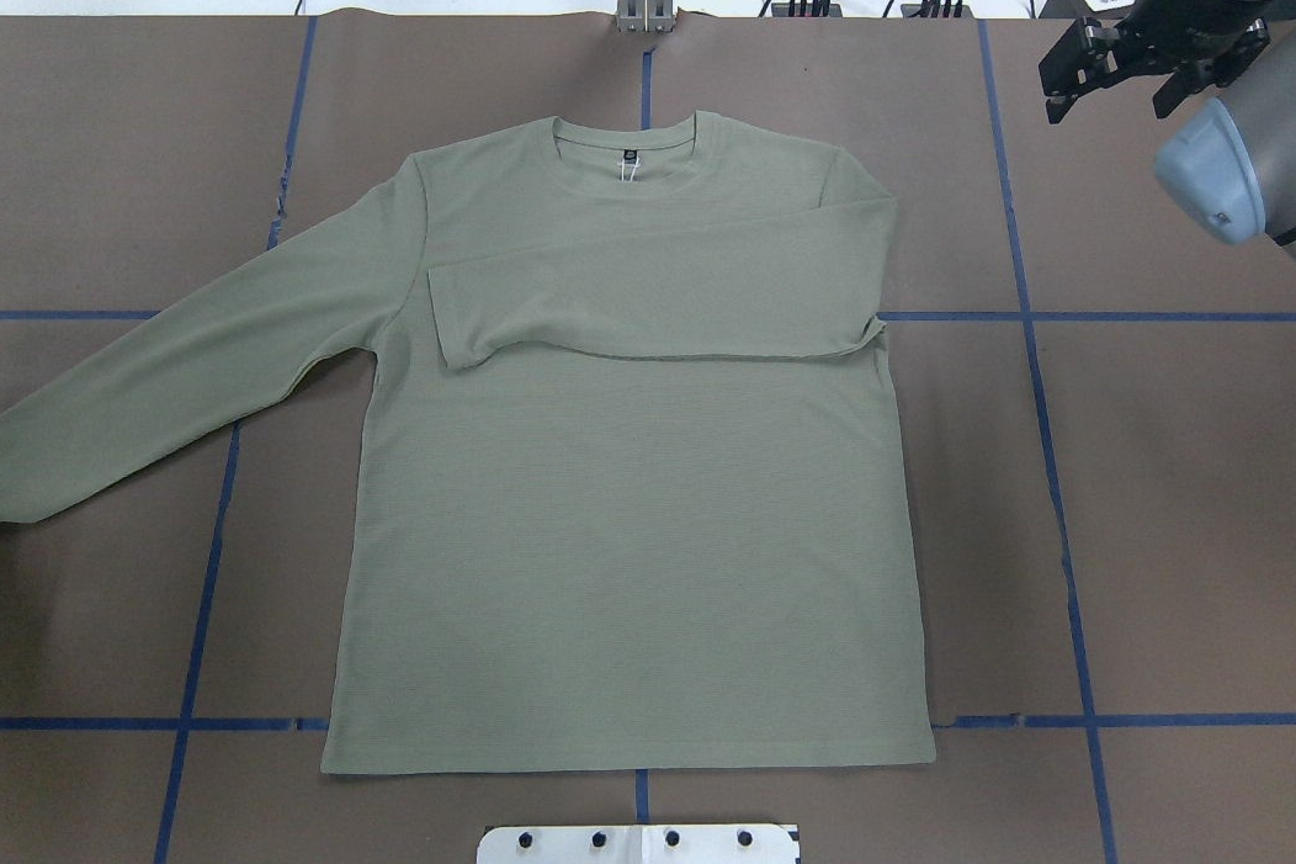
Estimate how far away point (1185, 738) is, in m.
0.759
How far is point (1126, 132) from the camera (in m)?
0.984
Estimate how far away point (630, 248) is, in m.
0.920
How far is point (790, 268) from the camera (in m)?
0.912
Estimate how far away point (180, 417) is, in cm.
84.9
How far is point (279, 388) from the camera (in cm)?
85.7
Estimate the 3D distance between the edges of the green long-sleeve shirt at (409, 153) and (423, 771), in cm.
63.3
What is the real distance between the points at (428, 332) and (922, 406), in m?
0.507
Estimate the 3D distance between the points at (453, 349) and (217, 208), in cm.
32.4
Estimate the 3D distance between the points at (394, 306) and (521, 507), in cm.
25.4
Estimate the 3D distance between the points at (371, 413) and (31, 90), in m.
0.589
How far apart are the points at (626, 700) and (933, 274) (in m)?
0.541
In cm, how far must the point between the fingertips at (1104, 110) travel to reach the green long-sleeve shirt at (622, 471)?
52.5
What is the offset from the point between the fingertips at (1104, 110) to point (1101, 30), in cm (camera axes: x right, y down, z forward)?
-5.2, -2.3, -9.8
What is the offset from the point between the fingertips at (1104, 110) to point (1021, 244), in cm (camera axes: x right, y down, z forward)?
1.8, 6.9, 21.1
